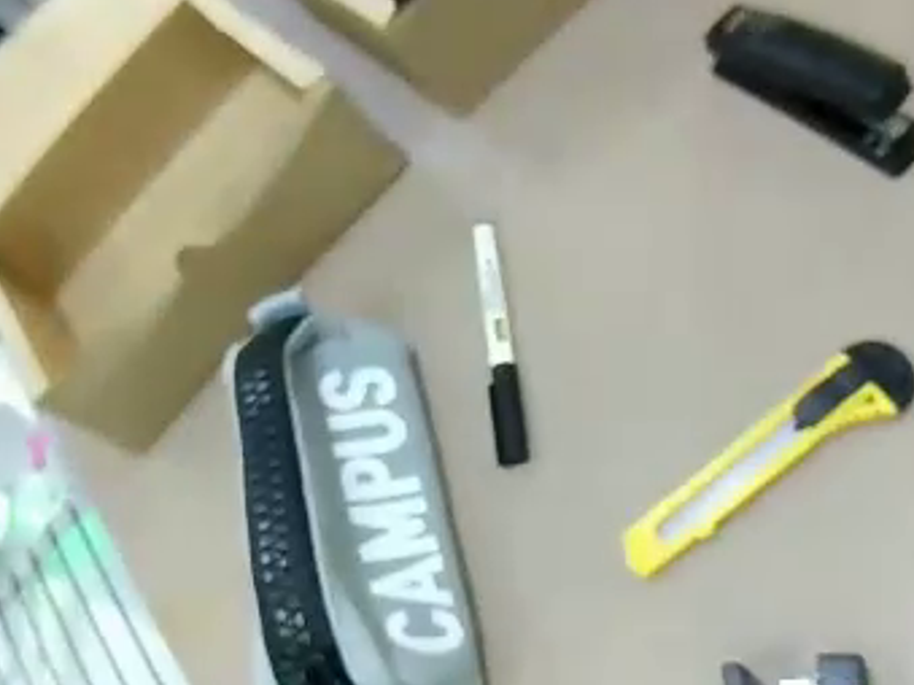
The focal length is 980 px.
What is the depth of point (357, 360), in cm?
47.7
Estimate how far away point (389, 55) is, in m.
0.525
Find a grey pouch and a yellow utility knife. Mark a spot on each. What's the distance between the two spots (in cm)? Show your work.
Grey pouch: pixel (362, 613), depth ≈ 39.7 cm
Yellow utility knife: pixel (866, 384), depth ≈ 38.8 cm
Difference in the image plane ≈ 23.0 cm
Depth difference = 39.7 − 38.8 = 0.9 cm
Total distance = √(difference in the image plane² + depth difference²) = √(23.0² + 0.9²) = 23.0 cm
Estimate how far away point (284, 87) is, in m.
0.624
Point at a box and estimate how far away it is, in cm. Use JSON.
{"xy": [141, 168], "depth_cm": 64.2}
